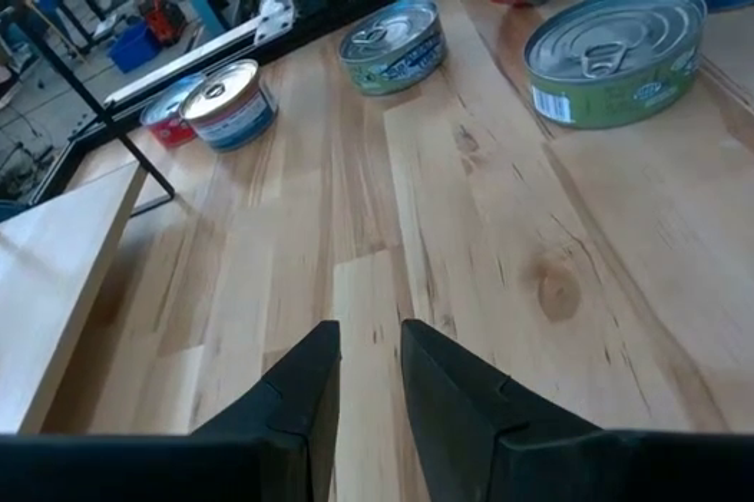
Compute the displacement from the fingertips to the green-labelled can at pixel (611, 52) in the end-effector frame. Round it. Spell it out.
right fourteen centimetres; up eight centimetres; forward seventeen centimetres
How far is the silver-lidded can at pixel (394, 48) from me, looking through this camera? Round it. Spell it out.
thirty-five centimetres
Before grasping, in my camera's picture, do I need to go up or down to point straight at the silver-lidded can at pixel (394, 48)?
up
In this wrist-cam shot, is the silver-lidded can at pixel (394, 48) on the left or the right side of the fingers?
right
